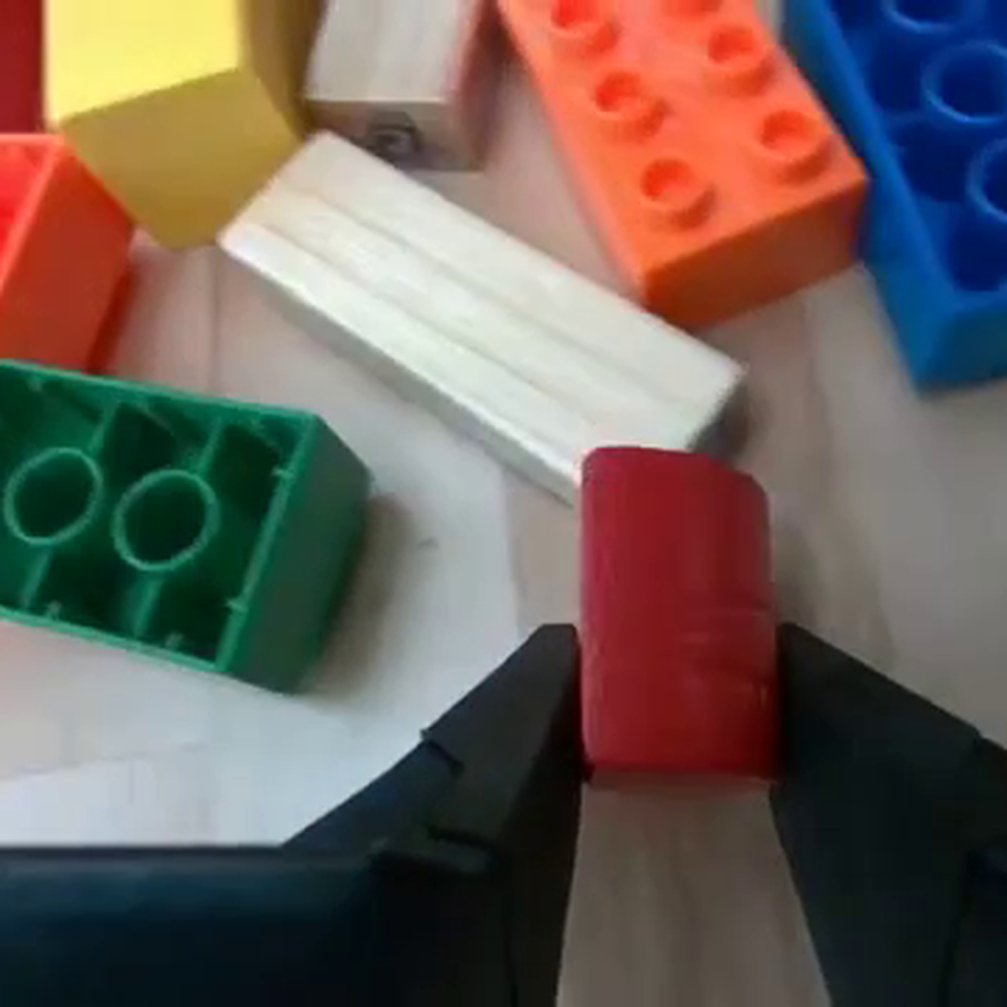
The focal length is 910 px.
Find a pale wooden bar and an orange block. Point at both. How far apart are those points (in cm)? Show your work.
Pale wooden bar: pixel (476, 292), depth ≈ 12.1 cm
Orange block: pixel (678, 127), depth ≈ 11.9 cm
Offset in the image plane ≈ 3.4 cm
Depth offset = 12.1 − 11.9 = 0.2 cm
Straight-line distance = √(offset in the image plane² + depth offset²) = √(3.4² + 0.2²) = 3.4 cm
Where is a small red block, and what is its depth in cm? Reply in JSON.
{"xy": [678, 613], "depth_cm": 8.4}
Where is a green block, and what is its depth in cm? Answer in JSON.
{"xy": [130, 524], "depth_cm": 10.8}
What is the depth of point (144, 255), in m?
0.149
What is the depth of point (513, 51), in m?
0.150
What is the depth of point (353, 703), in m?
0.119
